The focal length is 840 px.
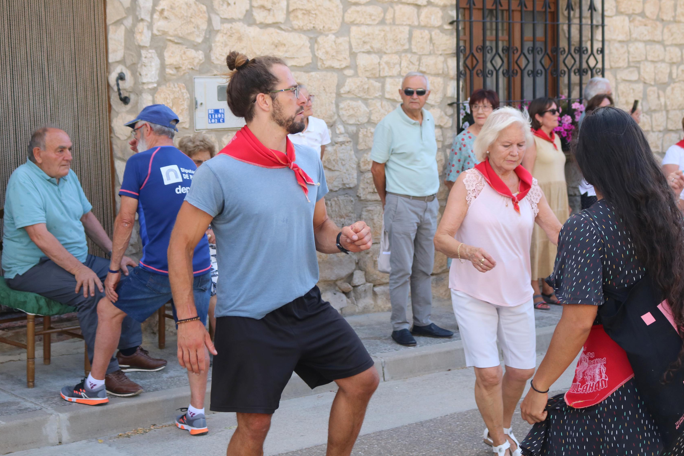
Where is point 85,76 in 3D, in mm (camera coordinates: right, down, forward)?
(-1802, -1065, 5912)

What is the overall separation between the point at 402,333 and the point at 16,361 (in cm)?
269

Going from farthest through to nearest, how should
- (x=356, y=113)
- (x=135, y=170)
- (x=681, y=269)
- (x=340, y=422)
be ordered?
(x=356, y=113) → (x=135, y=170) → (x=340, y=422) → (x=681, y=269)

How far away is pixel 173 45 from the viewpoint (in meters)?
6.09

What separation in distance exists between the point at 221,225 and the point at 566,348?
1.35 metres

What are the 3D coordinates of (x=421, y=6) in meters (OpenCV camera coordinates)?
(0.70, -1.96, 7.37)

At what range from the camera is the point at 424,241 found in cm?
658

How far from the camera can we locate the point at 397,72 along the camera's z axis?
726 cm

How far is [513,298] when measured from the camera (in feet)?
13.1

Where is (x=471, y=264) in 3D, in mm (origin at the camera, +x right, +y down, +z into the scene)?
(620, 175, 3992)

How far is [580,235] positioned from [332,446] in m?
1.38

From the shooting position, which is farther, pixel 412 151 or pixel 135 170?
pixel 412 151

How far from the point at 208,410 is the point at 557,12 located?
569cm

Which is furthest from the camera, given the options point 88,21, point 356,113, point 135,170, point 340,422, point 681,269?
point 356,113

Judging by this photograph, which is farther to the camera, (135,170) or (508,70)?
(508,70)

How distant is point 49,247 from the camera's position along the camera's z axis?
509 cm

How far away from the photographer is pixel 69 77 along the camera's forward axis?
584 centimetres

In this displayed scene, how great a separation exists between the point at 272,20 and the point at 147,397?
10.3 feet

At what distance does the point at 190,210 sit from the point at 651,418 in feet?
5.67

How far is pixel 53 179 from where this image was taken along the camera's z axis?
528 cm

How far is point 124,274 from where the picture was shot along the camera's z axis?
4.99 meters

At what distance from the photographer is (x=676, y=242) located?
2569 mm

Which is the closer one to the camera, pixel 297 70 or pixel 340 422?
pixel 340 422
